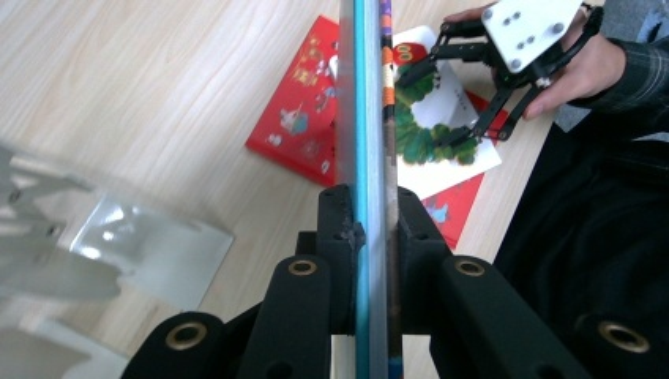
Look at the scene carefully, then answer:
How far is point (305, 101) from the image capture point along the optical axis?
0.37 m

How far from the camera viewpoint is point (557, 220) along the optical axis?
17.41 inches

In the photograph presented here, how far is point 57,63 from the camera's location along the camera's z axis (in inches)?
14.05

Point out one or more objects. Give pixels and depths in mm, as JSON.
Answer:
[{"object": "caterpillar cover", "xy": [426, 125], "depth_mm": 365}]

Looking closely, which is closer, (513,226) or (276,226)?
(276,226)

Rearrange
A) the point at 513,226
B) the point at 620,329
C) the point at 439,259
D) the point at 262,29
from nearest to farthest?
the point at 620,329 < the point at 439,259 < the point at 262,29 < the point at 513,226

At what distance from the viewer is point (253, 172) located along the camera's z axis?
361mm

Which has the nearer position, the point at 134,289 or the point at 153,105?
the point at 134,289

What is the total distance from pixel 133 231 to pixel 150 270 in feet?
0.14

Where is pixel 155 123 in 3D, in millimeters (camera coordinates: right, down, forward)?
(-188, -69, 358)

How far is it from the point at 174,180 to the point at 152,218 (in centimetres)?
4.3

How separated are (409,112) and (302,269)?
1.048 ft

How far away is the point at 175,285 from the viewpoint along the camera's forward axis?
0.33 m

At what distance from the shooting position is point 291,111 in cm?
36.5

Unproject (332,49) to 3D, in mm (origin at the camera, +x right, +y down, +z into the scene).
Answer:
(-3, -156, 381)

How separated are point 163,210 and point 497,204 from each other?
359mm

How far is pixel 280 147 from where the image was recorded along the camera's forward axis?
35.8 cm

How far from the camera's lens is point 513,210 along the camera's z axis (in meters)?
0.39
